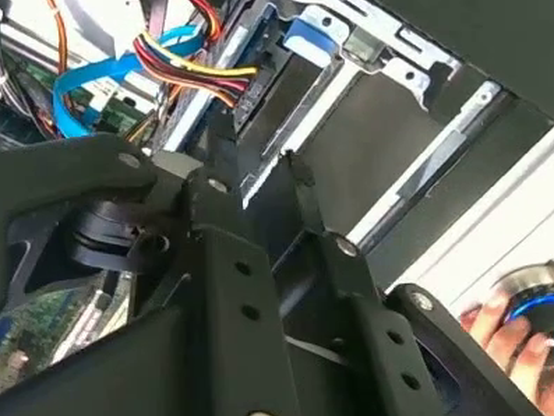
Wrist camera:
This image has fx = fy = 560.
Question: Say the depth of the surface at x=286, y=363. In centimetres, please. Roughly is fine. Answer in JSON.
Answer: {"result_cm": 8}

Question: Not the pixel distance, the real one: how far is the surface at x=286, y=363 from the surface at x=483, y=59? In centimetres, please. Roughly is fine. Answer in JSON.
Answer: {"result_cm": 14}

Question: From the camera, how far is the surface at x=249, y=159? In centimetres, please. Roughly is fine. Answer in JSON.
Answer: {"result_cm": 22}

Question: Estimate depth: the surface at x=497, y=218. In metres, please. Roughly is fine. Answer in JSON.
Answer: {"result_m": 0.44}

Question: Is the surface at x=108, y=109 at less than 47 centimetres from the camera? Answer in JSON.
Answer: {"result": true}

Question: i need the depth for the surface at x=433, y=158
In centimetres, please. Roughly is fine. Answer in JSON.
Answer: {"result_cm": 21}

